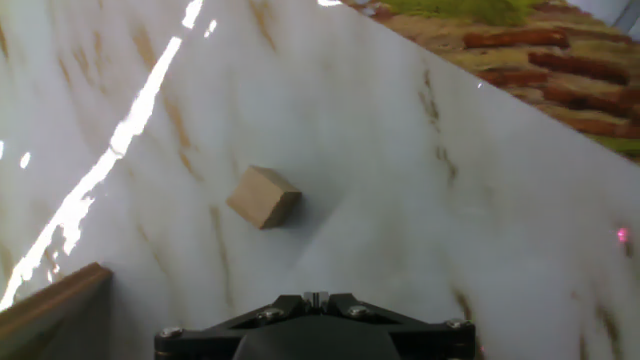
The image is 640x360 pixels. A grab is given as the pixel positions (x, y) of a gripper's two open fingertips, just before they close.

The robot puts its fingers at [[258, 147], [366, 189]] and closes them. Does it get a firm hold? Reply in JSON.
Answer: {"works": false, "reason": "slips"}

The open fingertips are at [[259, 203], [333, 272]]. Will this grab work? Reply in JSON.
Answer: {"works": false, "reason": "finger_hits_object"}

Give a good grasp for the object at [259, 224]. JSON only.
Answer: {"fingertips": [[242, 245], [298, 149]]}

